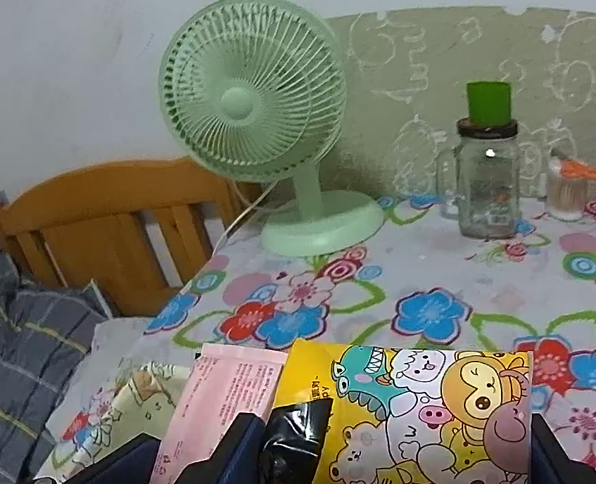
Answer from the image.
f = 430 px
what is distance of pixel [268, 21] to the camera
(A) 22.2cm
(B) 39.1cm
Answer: B
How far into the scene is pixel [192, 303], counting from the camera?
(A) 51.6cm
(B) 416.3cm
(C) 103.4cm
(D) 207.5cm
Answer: A
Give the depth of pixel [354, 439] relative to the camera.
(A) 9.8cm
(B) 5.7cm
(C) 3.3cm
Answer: A
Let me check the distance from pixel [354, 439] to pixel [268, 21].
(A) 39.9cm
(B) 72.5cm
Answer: A
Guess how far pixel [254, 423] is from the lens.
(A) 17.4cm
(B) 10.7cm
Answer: B
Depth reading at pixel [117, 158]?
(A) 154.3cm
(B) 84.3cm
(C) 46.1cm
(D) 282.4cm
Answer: B
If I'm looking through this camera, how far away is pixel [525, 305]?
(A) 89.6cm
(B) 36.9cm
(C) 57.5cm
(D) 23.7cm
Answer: B
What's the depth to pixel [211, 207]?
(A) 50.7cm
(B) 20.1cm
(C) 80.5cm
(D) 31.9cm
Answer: C
